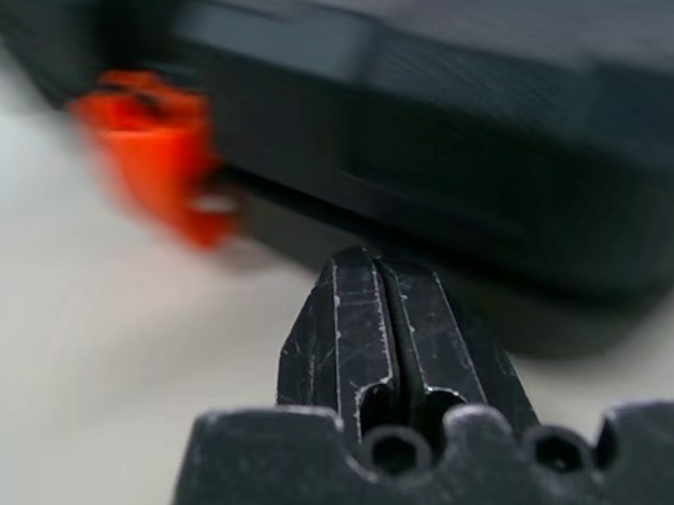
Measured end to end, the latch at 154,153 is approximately 4.6 centimeters.
